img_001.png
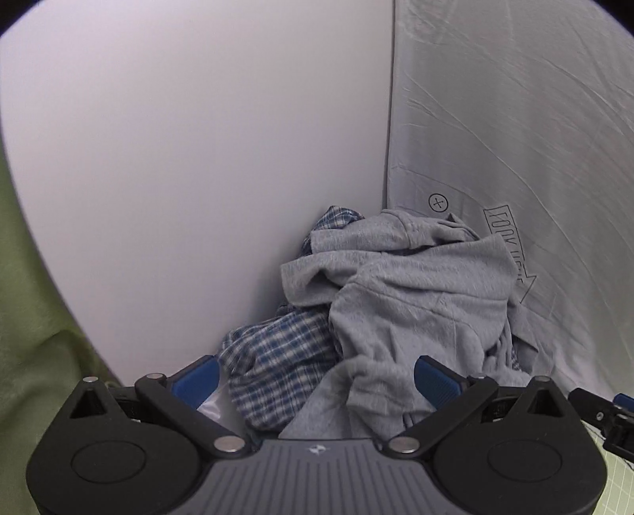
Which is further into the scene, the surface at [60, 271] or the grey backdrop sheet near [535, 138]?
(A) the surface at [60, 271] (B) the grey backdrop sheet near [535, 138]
(B) the grey backdrop sheet near [535, 138]

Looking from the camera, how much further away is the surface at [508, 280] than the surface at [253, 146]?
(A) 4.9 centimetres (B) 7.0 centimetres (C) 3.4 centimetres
(A) 4.9 centimetres

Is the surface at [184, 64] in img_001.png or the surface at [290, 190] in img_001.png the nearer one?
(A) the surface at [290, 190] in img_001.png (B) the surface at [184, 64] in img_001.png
(B) the surface at [184, 64] in img_001.png

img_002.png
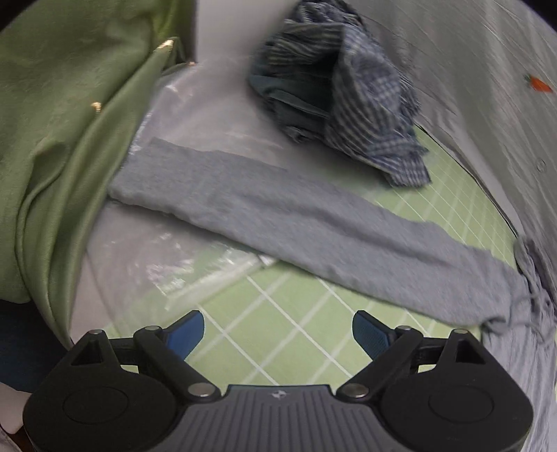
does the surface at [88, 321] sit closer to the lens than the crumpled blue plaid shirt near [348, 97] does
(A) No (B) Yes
(B) Yes

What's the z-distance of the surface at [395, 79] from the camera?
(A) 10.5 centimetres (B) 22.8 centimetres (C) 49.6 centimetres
(B) 22.8 centimetres

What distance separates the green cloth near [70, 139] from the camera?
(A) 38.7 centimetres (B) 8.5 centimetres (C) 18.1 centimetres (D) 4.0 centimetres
(C) 18.1 centimetres

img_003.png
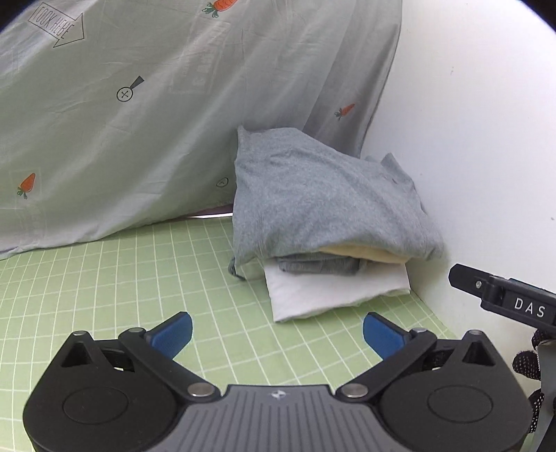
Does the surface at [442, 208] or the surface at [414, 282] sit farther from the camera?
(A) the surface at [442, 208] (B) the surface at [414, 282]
(B) the surface at [414, 282]

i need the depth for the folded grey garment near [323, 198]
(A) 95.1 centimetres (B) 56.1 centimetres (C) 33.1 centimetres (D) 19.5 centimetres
(C) 33.1 centimetres

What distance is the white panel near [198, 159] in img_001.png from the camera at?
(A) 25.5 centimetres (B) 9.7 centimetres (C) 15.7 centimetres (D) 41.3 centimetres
(C) 15.7 centimetres

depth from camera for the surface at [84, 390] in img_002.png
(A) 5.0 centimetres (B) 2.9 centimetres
(A) 5.0 centimetres

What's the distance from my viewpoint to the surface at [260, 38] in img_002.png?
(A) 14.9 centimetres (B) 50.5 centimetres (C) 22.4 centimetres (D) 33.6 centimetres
(D) 33.6 centimetres

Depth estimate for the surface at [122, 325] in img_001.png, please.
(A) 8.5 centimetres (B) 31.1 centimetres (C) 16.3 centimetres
(C) 16.3 centimetres

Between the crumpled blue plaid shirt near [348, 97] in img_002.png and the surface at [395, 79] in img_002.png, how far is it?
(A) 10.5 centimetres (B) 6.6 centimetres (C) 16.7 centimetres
(A) 10.5 centimetres

